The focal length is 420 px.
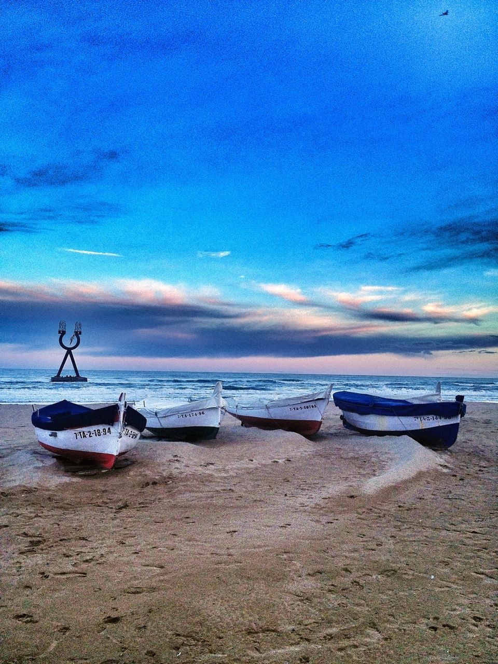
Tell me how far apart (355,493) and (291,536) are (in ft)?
7.89

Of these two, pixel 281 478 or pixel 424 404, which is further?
pixel 424 404

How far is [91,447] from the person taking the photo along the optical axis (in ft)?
28.8

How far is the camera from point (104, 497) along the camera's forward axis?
7395mm

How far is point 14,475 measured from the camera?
27.2 feet

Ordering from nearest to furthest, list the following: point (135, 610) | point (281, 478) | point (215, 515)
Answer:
point (135, 610) < point (215, 515) < point (281, 478)

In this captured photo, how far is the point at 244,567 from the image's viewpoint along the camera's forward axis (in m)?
4.61

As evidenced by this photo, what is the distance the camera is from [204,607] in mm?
3842

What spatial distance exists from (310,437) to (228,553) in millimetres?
9488

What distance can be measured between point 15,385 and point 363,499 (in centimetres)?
4528

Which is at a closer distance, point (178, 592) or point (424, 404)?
point (178, 592)

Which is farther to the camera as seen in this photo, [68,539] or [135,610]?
[68,539]

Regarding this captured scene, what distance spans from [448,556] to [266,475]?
177 inches

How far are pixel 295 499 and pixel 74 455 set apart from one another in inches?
189

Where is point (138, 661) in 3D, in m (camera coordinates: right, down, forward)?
(-0.83, 2.47, 3.16)

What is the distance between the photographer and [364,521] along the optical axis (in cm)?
616

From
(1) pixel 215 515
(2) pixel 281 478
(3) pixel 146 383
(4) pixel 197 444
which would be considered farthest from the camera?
(3) pixel 146 383

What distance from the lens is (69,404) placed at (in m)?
10.4

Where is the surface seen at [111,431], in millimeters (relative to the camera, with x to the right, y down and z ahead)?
(-2854, 2069, 8742)

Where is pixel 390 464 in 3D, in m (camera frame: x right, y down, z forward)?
(3.27, 3.07, 9.76)

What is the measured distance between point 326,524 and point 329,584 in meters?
1.76

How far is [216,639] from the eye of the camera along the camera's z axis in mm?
3393

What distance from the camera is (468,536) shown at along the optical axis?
568 centimetres
